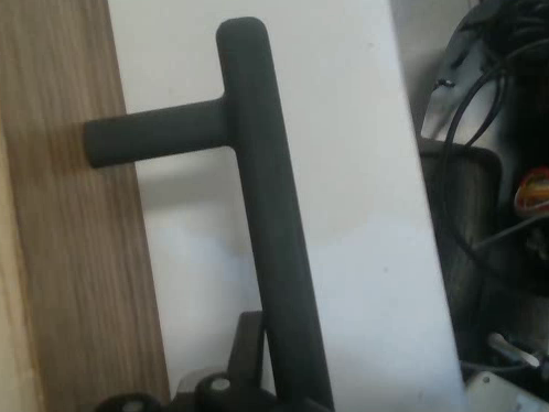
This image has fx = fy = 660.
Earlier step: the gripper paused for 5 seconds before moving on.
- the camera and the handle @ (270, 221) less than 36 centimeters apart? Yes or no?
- yes
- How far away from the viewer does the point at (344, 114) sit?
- Roughly 25.5 centimeters from the viewpoint.
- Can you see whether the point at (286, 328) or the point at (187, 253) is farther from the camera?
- The point at (187, 253).
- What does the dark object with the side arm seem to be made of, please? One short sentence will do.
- It seems to be made of matte black plastic or rubber.
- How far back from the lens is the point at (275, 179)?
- Around 16.6 centimeters.
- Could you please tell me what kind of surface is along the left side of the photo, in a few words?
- A brown wood-grain surface
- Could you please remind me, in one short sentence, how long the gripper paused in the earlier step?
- The gripper paused for 5 seconds.
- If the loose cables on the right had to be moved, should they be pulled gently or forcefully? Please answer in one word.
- Gently
